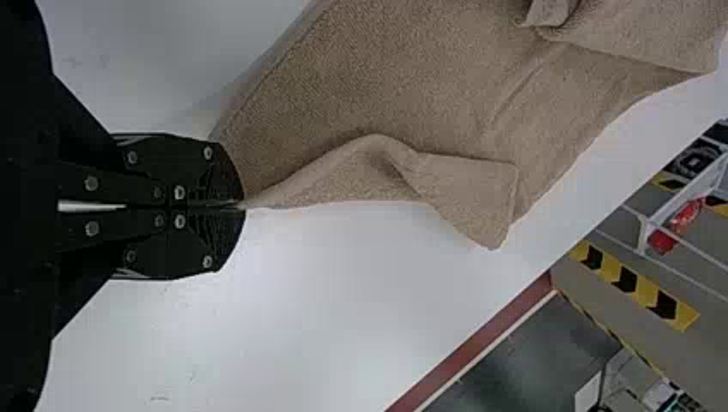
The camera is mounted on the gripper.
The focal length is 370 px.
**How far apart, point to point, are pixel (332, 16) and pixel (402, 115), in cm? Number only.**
8.8

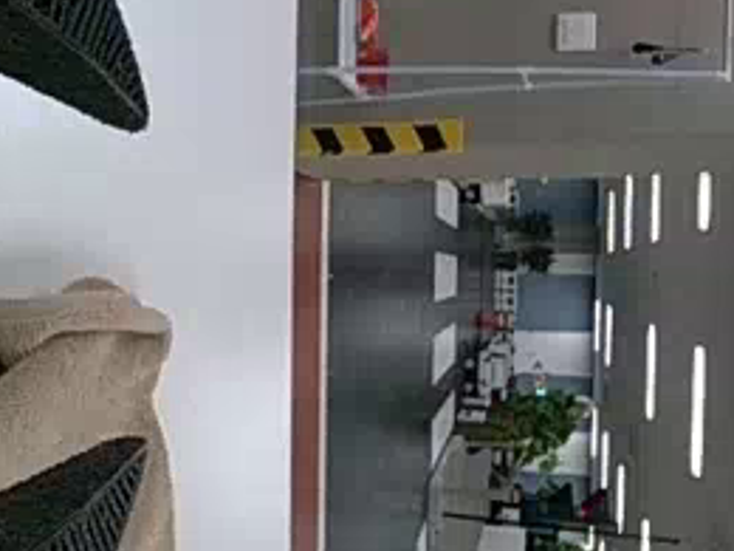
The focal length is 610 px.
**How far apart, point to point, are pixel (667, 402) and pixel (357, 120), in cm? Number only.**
670.6

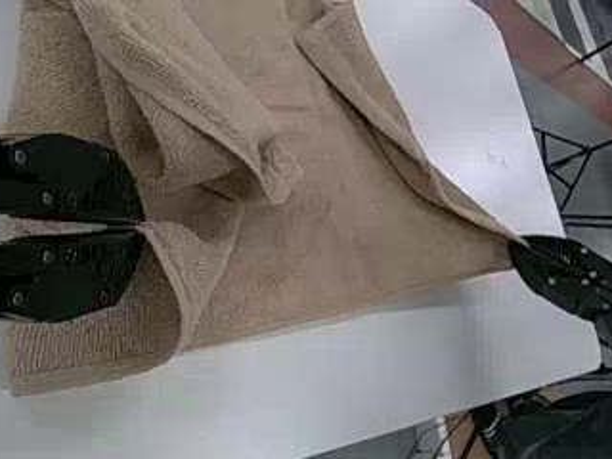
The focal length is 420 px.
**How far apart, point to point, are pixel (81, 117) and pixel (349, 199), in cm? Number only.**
21.1

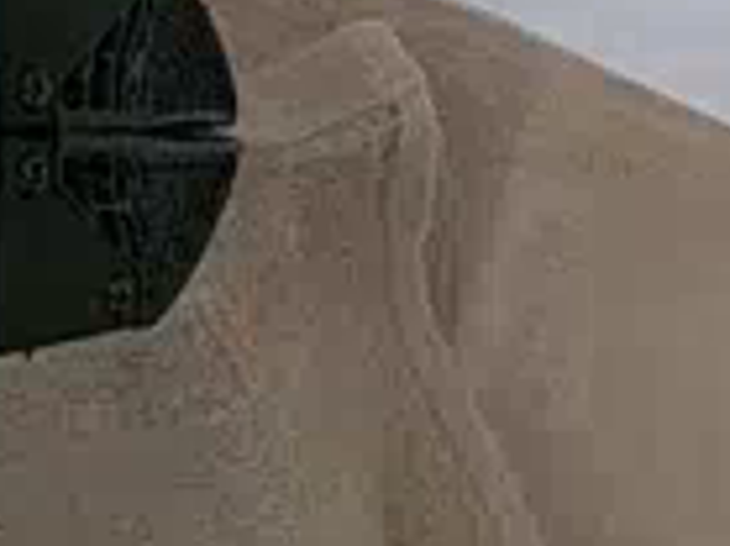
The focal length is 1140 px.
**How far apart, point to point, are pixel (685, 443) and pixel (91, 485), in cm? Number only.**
18.4

